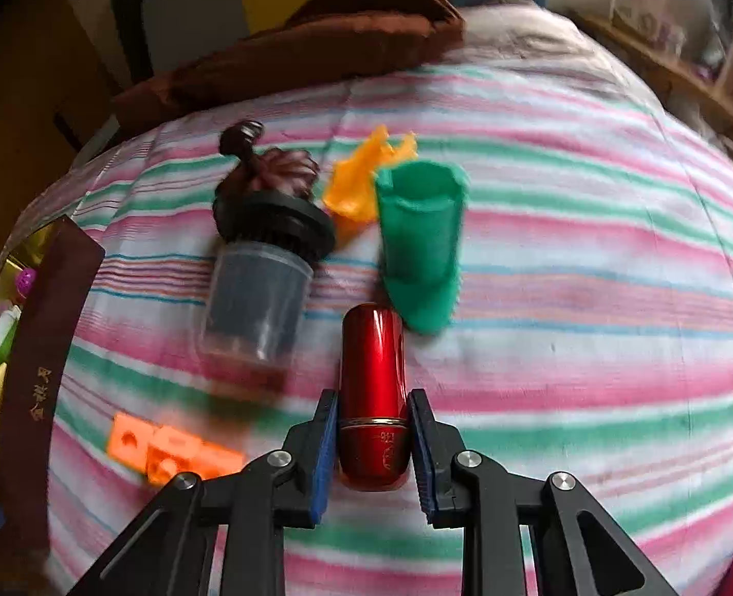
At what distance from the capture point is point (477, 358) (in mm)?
128

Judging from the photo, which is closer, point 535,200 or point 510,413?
point 510,413

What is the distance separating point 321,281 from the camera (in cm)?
15.7

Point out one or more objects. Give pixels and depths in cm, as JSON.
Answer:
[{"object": "red tube", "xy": [373, 398], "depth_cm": 10.3}]

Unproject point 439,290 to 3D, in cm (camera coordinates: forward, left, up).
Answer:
(14.1, -3.3, 0.3)

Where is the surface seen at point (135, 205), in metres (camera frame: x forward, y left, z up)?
(0.217, 0.204, 0.085)

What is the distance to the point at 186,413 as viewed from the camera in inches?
5.17

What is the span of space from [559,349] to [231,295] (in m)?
0.141

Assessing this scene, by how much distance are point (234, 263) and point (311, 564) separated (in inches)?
5.00

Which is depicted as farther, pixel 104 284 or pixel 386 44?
pixel 386 44

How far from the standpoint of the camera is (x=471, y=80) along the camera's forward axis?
0.236m

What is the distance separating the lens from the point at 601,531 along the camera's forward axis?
0.137ft

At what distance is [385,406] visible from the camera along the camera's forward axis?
0.101 m

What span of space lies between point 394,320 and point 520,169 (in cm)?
14.0

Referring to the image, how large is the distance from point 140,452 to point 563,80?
1.502 ft

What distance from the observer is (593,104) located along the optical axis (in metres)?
0.210

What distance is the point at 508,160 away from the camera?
0.591 feet

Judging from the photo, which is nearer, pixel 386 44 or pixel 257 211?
pixel 257 211
